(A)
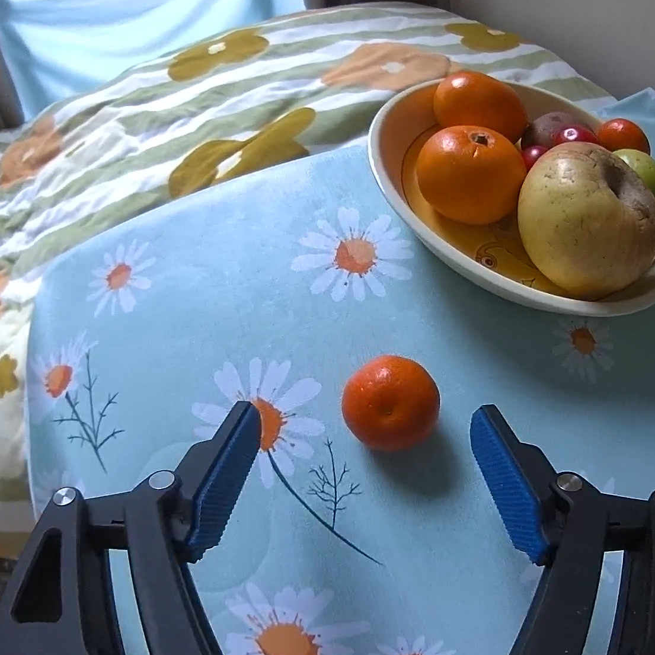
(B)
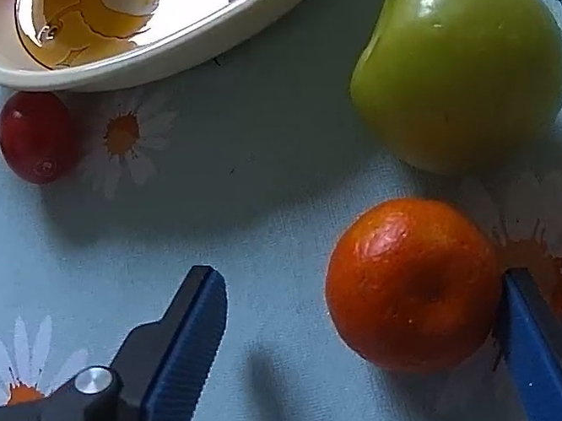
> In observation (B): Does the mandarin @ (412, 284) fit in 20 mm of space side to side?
No
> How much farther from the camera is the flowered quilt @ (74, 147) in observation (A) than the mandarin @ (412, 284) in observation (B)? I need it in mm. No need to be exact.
461
